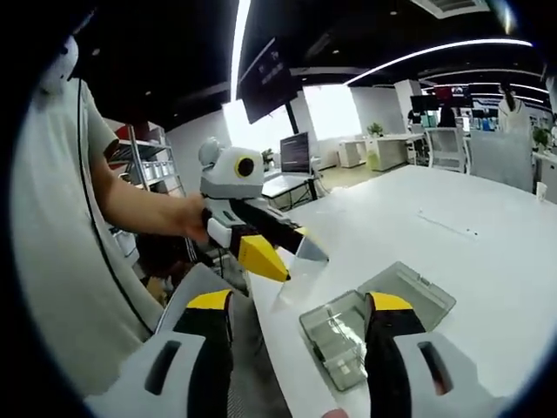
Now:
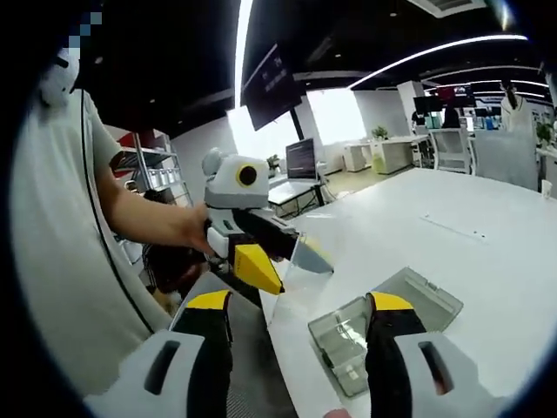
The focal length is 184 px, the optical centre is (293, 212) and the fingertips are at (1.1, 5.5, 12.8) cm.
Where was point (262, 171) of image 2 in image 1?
[259, 163]
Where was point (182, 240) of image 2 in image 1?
[176, 230]
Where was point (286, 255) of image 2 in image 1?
[284, 244]
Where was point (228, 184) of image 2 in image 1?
[226, 174]
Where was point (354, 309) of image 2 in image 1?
[346, 303]
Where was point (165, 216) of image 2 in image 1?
[159, 205]
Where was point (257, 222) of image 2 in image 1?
[254, 212]
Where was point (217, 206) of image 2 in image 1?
[214, 196]
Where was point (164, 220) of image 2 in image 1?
[158, 210]
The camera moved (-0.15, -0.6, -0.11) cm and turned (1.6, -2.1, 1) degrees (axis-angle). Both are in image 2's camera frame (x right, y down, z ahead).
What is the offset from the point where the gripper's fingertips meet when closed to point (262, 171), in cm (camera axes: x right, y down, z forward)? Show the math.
Match in image 1: (259, 163)
Lens distortion: small
Corrected for the turn = (259, 163) rotated by (-1.6, 2.1, -1) degrees = (265, 169)
Shift in x = 265 - 262 = 3 px, too small to triangulate
Depth by eye ≈ 21.6 cm
Right of the camera ≈ -3.8 cm
Down from the camera ≈ -4.9 cm
Offset = (right, down, depth) - fingertips = (-3.8, -4.9, 21.6) - (1.1, 5.5, 12.8) = (-4.9, -10.4, 8.8) cm
If I closed now, would that point be between the fingertips? no
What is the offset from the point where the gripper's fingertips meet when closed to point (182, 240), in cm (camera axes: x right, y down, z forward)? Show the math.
Match in image 1: (176, 230)
Lens distortion: too large to triangulate
Depth by eye ≈ 24.2 cm
Right of the camera ≈ -17.1 cm
Down from the camera ≈ 4.4 cm
Offset = (right, down, depth) - fingertips = (-17.1, 4.4, 24.2) - (1.1, 5.5, 12.8) = (-18.2, -1.1, 11.4) cm
If I closed now, would that point be between the fingertips? no
